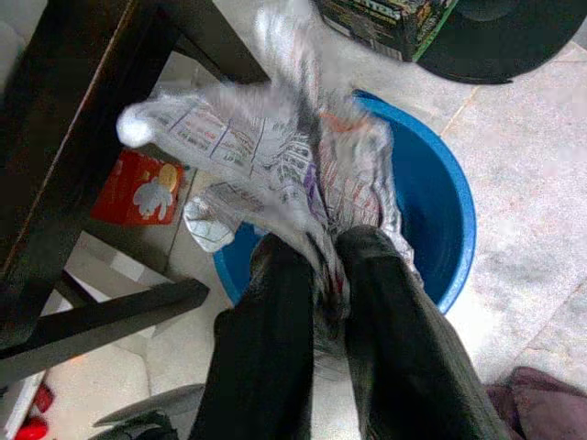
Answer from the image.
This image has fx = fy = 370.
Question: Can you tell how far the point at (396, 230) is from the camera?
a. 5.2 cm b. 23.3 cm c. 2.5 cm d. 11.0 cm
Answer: d. 11.0 cm

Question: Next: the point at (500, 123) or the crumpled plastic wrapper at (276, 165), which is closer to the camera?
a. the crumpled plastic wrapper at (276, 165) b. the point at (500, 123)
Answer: a. the crumpled plastic wrapper at (276, 165)

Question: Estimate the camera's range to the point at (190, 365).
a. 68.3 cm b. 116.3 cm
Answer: a. 68.3 cm

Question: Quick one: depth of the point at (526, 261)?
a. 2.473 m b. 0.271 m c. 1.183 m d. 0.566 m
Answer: d. 0.566 m

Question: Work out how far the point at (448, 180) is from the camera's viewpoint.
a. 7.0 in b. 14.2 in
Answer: b. 14.2 in

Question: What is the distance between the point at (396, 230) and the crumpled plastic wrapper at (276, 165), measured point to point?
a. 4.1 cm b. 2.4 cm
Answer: a. 4.1 cm

